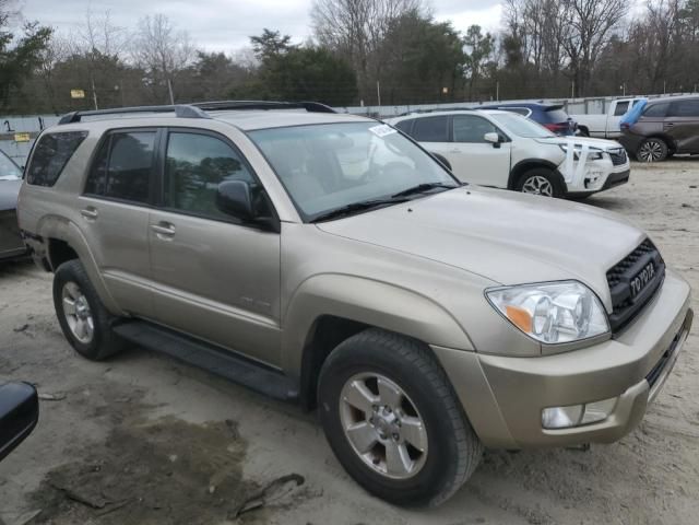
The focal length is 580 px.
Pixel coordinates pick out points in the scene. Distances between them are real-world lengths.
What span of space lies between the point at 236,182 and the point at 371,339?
1040mm

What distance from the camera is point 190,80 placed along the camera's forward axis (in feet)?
123

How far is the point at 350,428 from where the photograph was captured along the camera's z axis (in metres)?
2.75

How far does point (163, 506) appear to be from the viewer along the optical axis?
281 centimetres

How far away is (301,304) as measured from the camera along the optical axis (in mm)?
2754

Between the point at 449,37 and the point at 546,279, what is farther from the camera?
the point at 449,37

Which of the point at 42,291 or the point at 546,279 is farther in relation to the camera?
the point at 42,291

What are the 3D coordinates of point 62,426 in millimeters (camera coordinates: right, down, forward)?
(-1797, 1024, 3641)

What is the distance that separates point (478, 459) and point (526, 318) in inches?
26.7

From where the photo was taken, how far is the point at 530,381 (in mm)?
2182

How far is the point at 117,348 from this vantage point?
452 centimetres

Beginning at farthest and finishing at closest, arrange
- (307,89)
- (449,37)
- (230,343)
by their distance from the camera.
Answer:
(449,37)
(307,89)
(230,343)

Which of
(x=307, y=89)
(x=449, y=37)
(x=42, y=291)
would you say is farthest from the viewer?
(x=449, y=37)

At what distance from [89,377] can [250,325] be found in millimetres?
1960

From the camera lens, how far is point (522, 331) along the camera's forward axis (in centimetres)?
222

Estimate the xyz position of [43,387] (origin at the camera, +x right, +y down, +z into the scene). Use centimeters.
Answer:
(-221, 90, 420)

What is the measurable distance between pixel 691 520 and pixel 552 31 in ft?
182

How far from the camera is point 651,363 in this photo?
2.39 meters

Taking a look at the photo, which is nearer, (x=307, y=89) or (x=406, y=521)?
(x=406, y=521)

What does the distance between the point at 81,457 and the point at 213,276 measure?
1.28 metres

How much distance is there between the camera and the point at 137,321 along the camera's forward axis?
4.20m

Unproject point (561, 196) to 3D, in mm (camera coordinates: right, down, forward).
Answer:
(3347, -1041, 9148)

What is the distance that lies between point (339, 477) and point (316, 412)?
0.68 meters
